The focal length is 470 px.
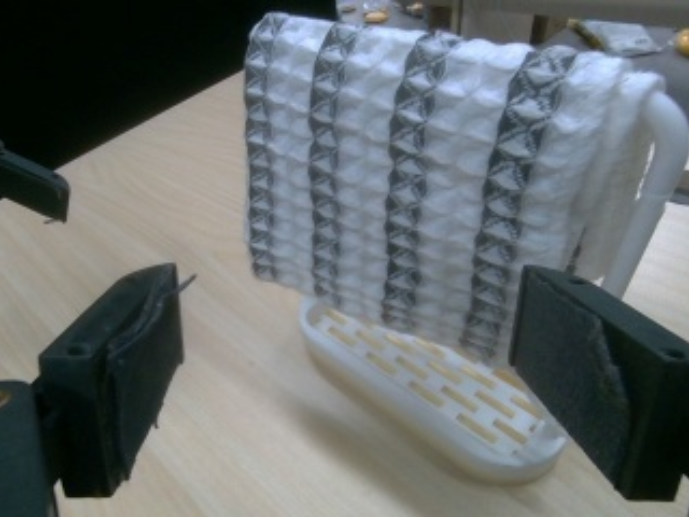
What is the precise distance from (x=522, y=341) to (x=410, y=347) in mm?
193

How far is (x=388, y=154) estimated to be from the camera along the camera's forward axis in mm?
169

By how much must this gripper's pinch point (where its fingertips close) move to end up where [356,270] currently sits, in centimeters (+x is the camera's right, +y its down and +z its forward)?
(0.6, -0.1, 9.1)

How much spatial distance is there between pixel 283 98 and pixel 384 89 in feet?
0.153

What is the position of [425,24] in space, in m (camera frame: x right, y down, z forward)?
(0.399, -1.167, 2.371)

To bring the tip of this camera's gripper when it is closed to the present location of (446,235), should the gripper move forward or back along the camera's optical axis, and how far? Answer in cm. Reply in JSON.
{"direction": "forward", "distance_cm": 5.9}

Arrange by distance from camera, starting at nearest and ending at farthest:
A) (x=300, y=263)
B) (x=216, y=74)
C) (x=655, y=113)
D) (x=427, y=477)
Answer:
(x=655, y=113) → (x=300, y=263) → (x=427, y=477) → (x=216, y=74)

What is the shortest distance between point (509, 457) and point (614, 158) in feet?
0.501

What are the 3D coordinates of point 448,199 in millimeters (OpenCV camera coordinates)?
(35, -20, 163)

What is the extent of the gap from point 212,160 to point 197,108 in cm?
14.0

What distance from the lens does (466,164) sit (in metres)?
0.151

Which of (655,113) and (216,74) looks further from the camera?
(216,74)

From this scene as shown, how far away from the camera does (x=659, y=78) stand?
126 mm

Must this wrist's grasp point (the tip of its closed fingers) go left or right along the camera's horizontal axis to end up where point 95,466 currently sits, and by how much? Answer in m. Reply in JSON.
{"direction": "left", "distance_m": 0.034}

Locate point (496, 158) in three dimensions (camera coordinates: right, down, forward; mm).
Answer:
(45, -30, 145)

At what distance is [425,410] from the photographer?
24.4 cm

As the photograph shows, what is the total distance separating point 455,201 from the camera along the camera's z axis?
0.162 meters

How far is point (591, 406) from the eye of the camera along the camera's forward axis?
0.262ft

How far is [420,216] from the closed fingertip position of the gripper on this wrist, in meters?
0.071

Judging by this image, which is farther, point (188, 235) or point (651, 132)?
point (188, 235)

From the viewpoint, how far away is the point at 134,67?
3.545 feet

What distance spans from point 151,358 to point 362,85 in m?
0.122

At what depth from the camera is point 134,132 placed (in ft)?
1.837

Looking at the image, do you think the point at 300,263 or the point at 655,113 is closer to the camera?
the point at 655,113

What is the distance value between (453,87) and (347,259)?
0.280ft

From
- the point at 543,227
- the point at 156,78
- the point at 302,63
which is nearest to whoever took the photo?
the point at 543,227

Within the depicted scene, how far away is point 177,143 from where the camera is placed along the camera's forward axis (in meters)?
0.530
